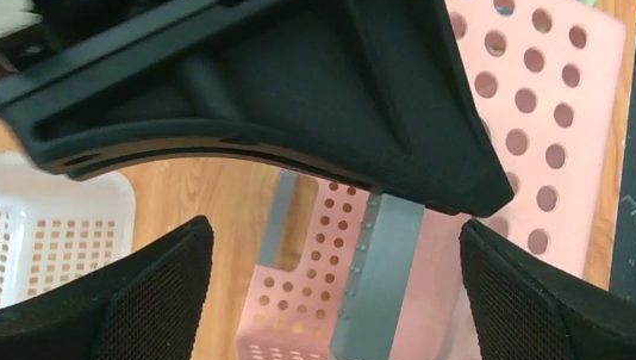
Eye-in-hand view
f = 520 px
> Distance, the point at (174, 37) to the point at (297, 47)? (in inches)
About 1.2 inches apart.
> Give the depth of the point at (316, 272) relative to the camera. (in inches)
14.5 inches, roughly.
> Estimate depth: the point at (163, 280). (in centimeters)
Somewhere near 10.9 centimeters.
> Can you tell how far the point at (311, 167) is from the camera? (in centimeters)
Roughly 14.0 centimeters from the viewpoint.
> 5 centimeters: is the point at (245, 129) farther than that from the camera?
Yes
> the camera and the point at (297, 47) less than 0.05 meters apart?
No
